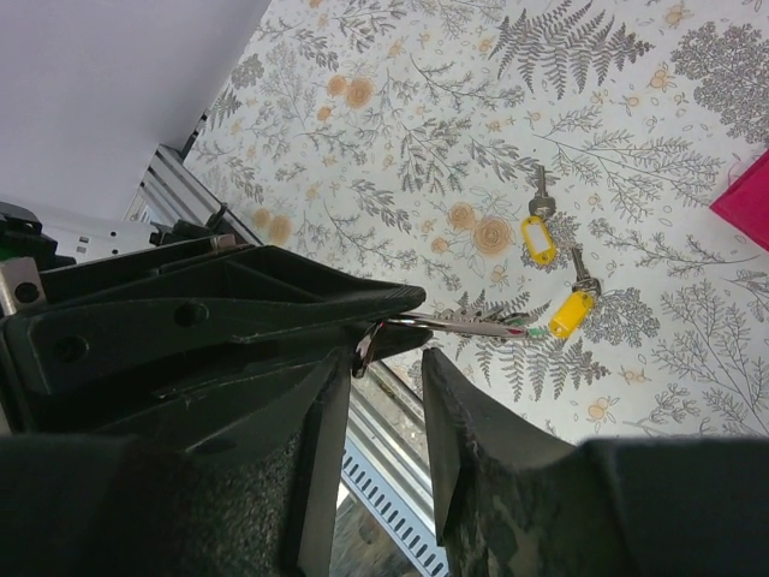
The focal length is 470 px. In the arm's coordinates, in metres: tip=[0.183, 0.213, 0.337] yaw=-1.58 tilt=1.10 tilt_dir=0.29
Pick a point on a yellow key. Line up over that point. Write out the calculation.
Yellow key: pixel (580, 303)
Going straight down, the gripper lands at: (570, 358)
Error right in the image ≈ 0.014 m
Error up in the image ≈ 0.050 m
Image right, in the arm's axes = (cos(yaw), sin(yaw)) = (cos(-1.58), sin(-1.58)) = (-0.009, -1.000)
Image up, in the arm's axes = (-sin(yaw), cos(yaw)) = (1.000, -0.009)
Move = error right × image right + error up × image up = 0.014 × (-0.009, -1.000) + 0.050 × (1.000, -0.009) = (0.050, -0.014) m
New position = tip + move = (0.183, 0.213) + (0.050, -0.014) = (0.233, 0.199) m
Length of the move = √(0.050² + (-0.014)²) = 0.052 m
Lined up before the move (within 0.02 m)? 0.052 ≥ 0.02, so no
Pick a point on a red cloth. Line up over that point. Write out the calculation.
Red cloth: pixel (743, 204)
Going straight down, the gripper lands at: (570, 358)
Error right in the image ≈ 0.138 m
Error up in the image ≈ 0.116 m
Image right, in the arm's axes = (cos(yaw), sin(yaw)) = (cos(-1.58), sin(-1.58)) = (-0.009, -1.000)
Image up, in the arm's axes = (-sin(yaw), cos(yaw)) = (1.000, -0.009)
Move = error right × image right + error up × image up = 0.138 × (-0.009, -1.000) + 0.116 × (1.000, -0.009) = (0.115, -0.139) m
New position = tip + move = (0.183, 0.213) + (0.115, -0.139) = (0.298, 0.074) m
Length of the move = √(0.115² + (-0.139)²) = 0.180 m
Lined up before the move (within 0.02 m)? 0.180 ≥ 0.02, so no
